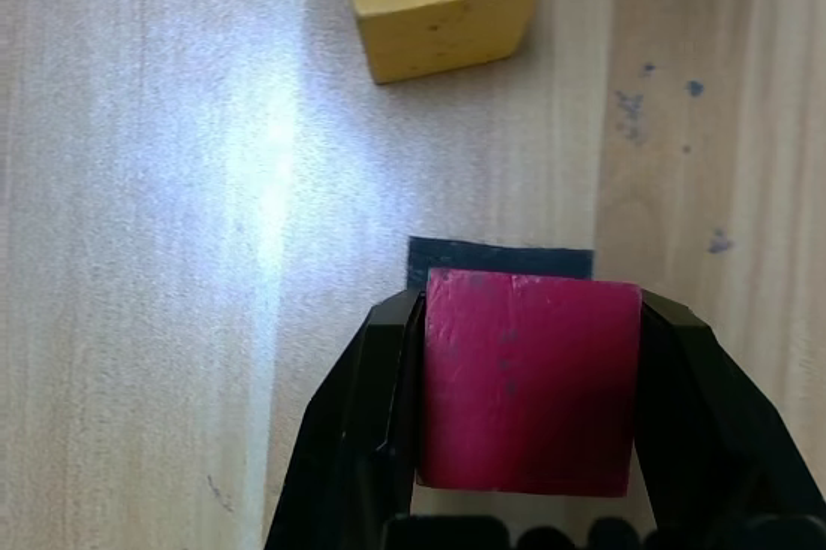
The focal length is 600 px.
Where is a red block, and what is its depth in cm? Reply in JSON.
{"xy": [530, 354], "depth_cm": 11.3}
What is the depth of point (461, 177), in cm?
15.6
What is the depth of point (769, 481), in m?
0.078
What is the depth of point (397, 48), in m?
0.134
